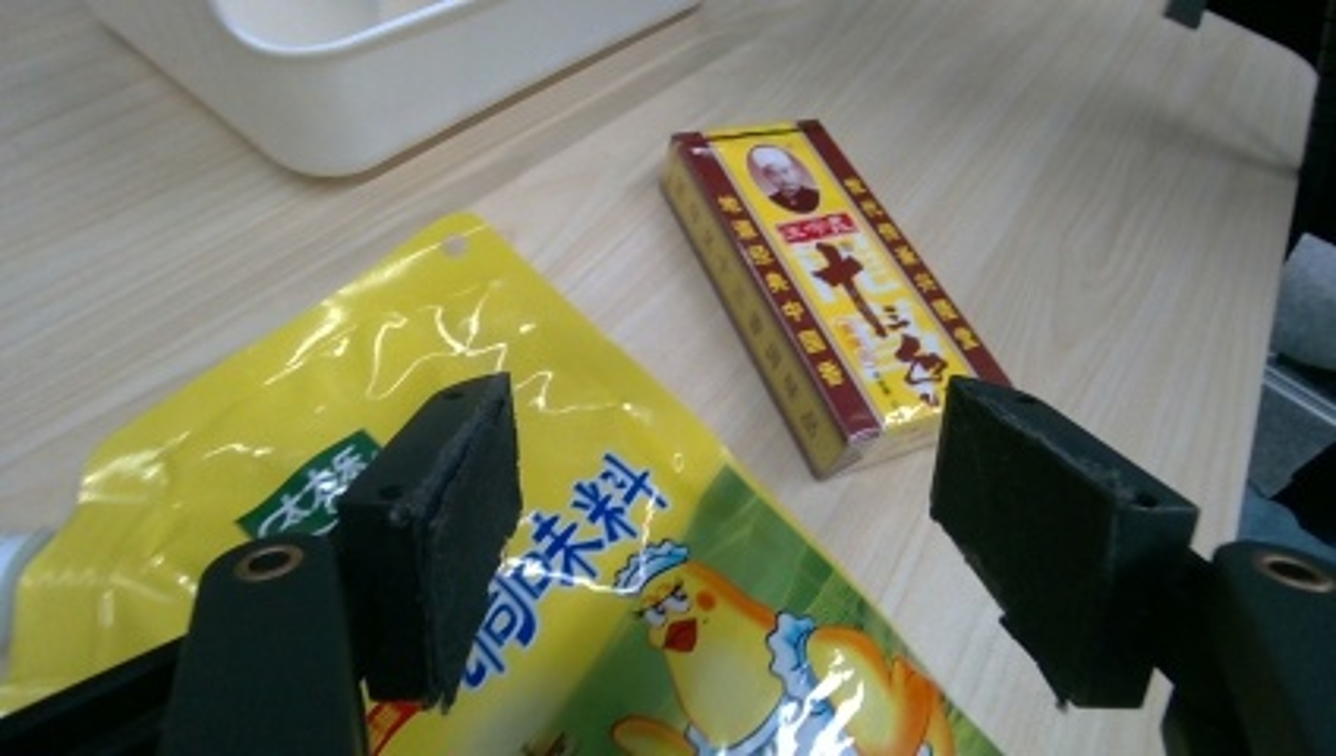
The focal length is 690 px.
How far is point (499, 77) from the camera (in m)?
0.23
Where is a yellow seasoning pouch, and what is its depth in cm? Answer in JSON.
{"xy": [685, 637], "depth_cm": 13.9}
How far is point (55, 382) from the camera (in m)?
0.17
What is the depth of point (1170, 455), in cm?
22.2
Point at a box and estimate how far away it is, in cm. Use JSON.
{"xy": [861, 338], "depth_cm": 19.1}
